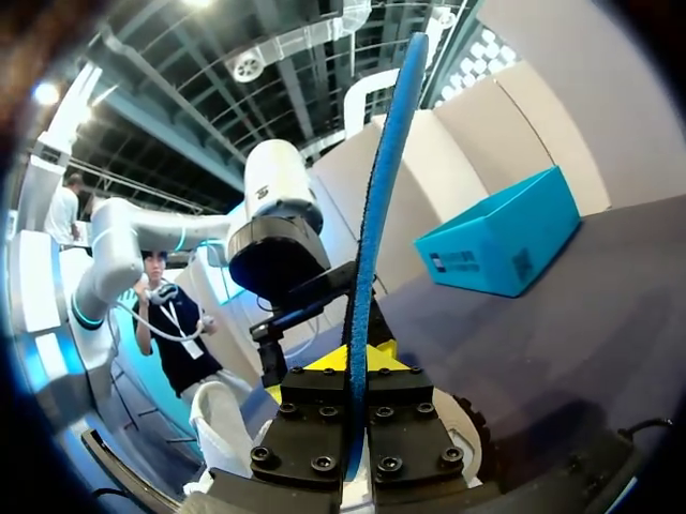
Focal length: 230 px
more distant: pixel <368, 223> or pixel <202, 348>:
Pixel <202, 348>.
3D distance between pixel <324, 129> and pixel <491, 411>:
685.4 centimeters.
pixel <331, 292> distance to camera:
19.8 centimeters.
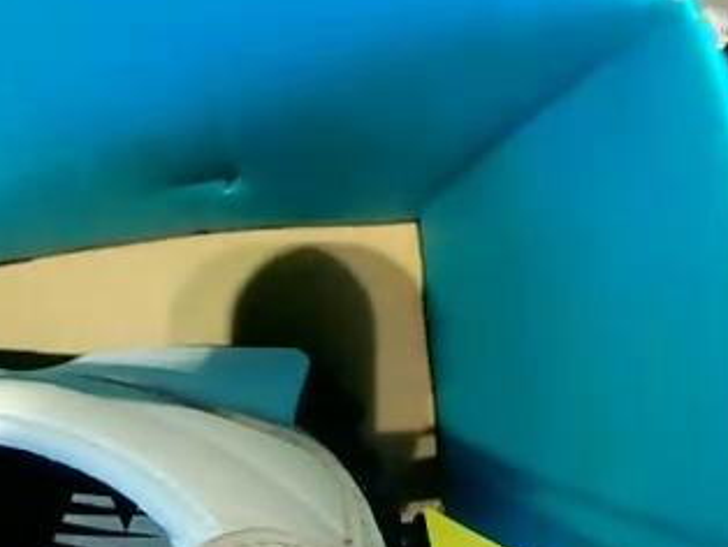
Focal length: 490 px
more distant: pixel <22, 434> or pixel <402, 404>:
Pixel <402, 404>.
3D distance between pixel <402, 404> and pixel <147, 286>:
10.1 centimeters.
pixel <147, 286> distance to camera:
16.0 centimeters.
